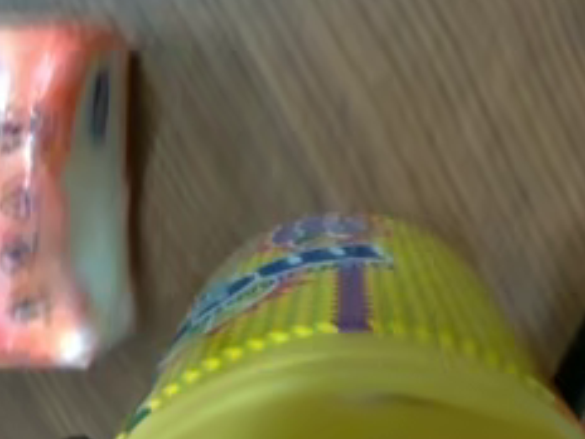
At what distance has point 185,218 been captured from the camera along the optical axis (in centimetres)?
14.8

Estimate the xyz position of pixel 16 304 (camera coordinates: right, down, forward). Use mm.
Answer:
(-38, 12, 118)

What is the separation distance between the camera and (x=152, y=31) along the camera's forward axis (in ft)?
0.468

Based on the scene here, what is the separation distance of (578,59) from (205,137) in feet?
0.220

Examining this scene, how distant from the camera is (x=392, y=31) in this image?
14.0 cm

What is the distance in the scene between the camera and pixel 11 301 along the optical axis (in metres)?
0.118

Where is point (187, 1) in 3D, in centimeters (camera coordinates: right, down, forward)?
(-1.8, -3.8, 14.1)

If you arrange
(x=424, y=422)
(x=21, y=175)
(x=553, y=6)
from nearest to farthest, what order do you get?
(x=424, y=422), (x=21, y=175), (x=553, y=6)

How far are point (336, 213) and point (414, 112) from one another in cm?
2.3

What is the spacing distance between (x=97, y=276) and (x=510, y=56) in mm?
78

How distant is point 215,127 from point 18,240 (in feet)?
0.138

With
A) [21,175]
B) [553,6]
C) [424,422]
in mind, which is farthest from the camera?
[553,6]

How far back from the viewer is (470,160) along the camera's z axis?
0.144 meters

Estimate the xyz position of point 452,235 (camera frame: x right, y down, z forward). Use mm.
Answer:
(29, 3, 146)

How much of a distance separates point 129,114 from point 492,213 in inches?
2.63

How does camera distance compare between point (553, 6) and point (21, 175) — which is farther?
point (553, 6)

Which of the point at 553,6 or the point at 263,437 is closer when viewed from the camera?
the point at 263,437

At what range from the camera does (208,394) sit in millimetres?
68

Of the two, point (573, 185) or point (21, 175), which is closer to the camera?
point (21, 175)

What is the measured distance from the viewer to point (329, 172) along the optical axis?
145 millimetres

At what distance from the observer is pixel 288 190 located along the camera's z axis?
14.6cm

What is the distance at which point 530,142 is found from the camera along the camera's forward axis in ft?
0.467

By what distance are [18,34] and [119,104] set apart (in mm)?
23
